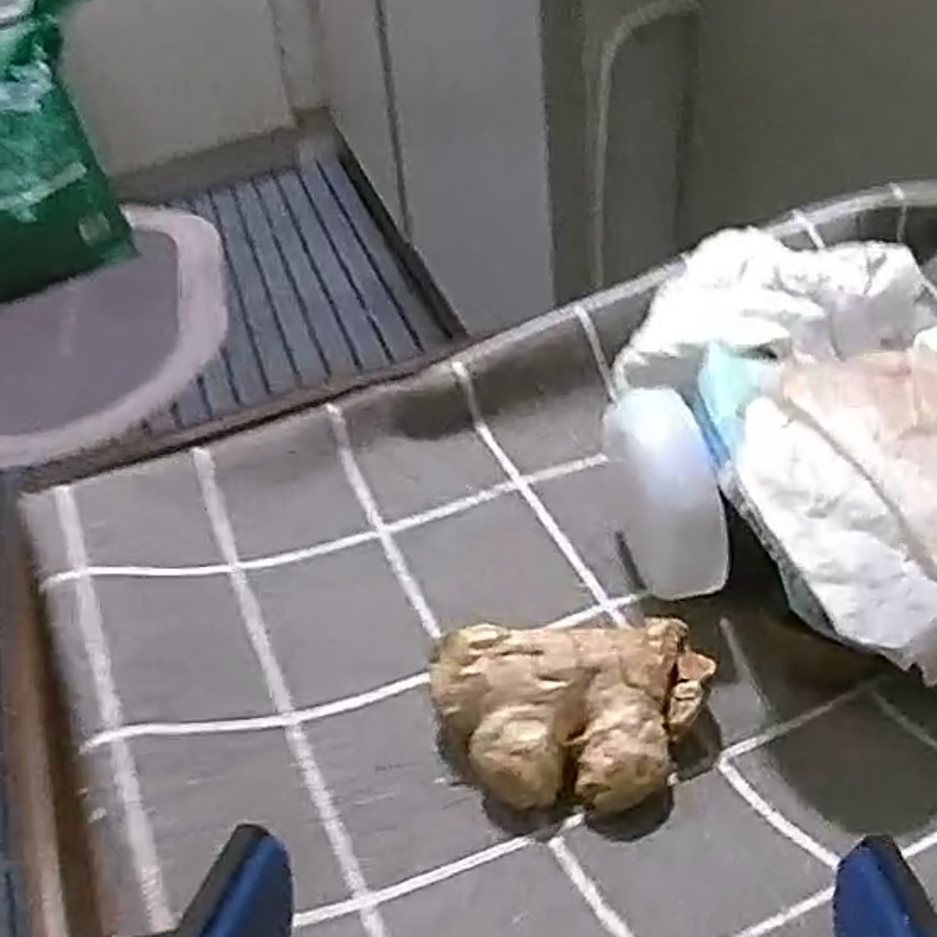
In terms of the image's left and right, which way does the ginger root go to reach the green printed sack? left
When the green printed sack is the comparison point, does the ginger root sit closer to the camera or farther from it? closer
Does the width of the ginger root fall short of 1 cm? no
